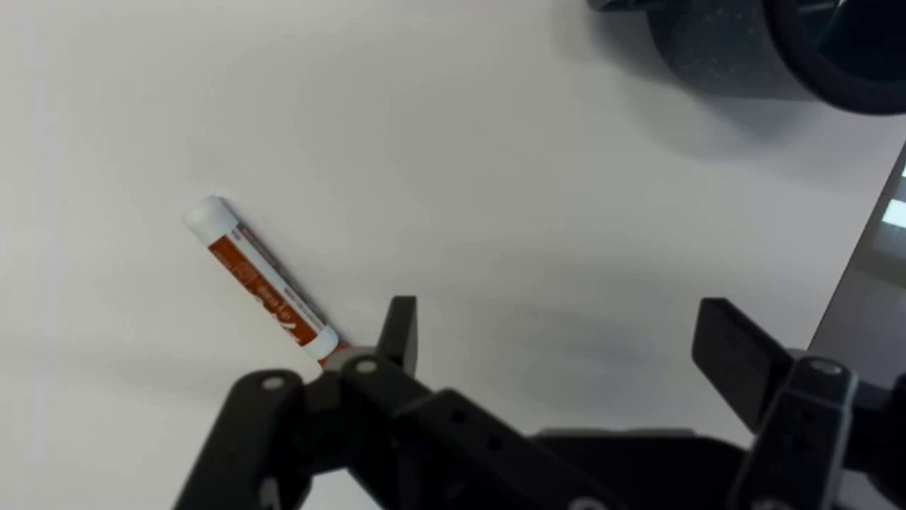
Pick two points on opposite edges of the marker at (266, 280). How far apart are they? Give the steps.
Physical size ≈ 1.9 cm
Edge pixels: (252, 294), (281, 267)
Apparent size = √((281 − 252)² + (294 − 267)²) = 40 px
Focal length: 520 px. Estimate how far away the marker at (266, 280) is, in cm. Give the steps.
Distance = focal length × physical size ÷ apparent size = 520 × 1.9 ÷ 40 = 24.7 cm
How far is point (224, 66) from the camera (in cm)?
22.7
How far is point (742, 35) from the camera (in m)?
0.167
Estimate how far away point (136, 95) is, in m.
0.228
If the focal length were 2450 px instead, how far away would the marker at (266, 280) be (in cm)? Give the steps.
Distance = focal length × physical size ÷ apparent size = 2450 × 1.9 ÷ 40 = 116.4 cm
